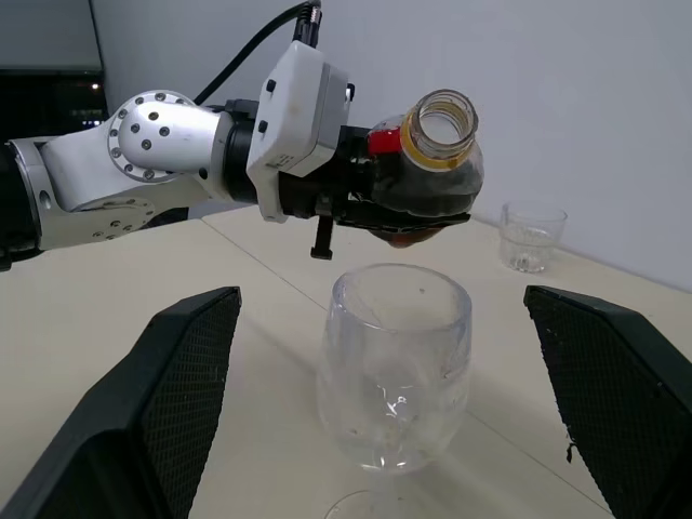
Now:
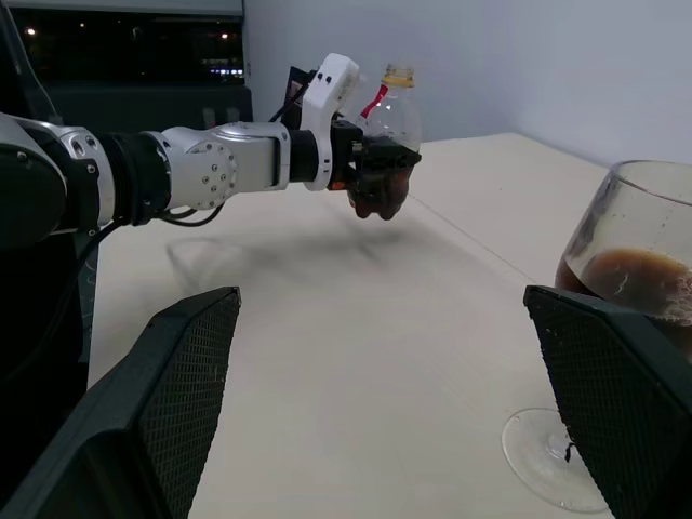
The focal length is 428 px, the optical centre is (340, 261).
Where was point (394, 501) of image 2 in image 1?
out of view
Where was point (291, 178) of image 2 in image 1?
moved
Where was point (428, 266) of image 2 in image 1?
[309, 341]
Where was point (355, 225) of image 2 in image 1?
hidden
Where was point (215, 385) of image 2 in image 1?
on the gripper
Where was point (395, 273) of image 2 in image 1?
[277, 352]
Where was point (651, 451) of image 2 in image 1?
on the gripper
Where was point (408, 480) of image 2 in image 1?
out of view
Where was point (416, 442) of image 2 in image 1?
out of view
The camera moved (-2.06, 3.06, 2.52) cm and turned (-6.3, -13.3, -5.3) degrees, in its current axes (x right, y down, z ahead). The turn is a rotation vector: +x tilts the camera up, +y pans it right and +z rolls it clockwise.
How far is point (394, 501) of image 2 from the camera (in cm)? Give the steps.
Same point in image 1: out of view, so can't triangulate
Depth by eye: about 22.6 cm
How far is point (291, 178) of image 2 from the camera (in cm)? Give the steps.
Same point in image 1: it moved, so can't triangulate
Depth by eye: about 38.6 cm
